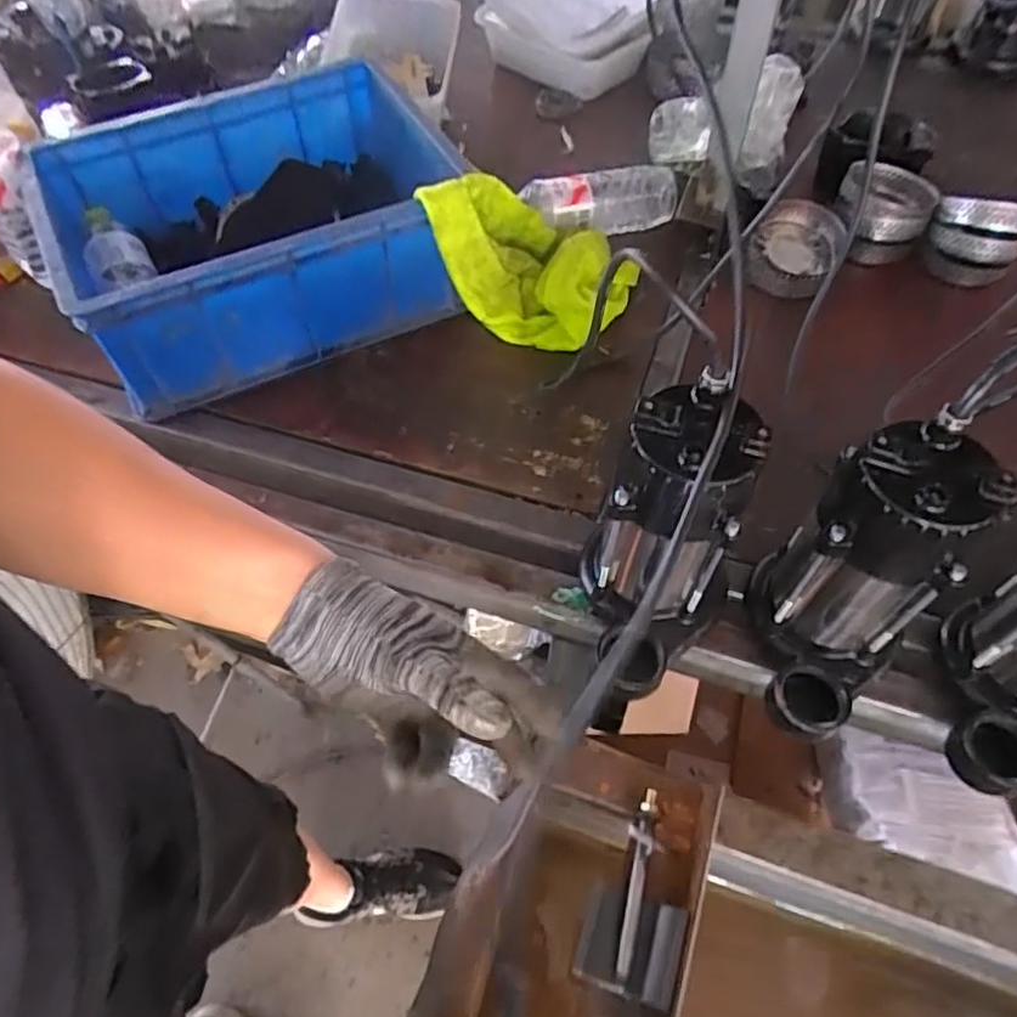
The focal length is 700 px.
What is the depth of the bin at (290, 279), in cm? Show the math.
Opposite edges: (53, 296), (468, 165)
Actual span ≈ 48.4 cm
Span in pixels = √((468 - 53)² + (296 - 165)²) = 435 px
Distance = focal length × actual span / span in pixels = 700 × 48.4 / 435 = 77.9 cm
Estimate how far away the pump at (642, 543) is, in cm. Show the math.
Opposite edges: (725, 387), (616, 691)
Actual span ≈ 23.4 cm
Span in pixels = √((725 - 616)² + (691 - 387)²) = 323 px
Distance = focal length × actual span / span in pixels = 700 × 23.4 / 323 = 50.7 cm
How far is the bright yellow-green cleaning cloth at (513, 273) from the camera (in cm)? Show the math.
Opposite edges: (414, 196), (626, 309)
Actual span ≈ 25.1 cm
Span in pixels = √((626 - 414)² + (309 - 196)²) = 240 px
Distance = focal length × actual span / span in pixels = 700 × 25.1 / 240 = 73.2 cm
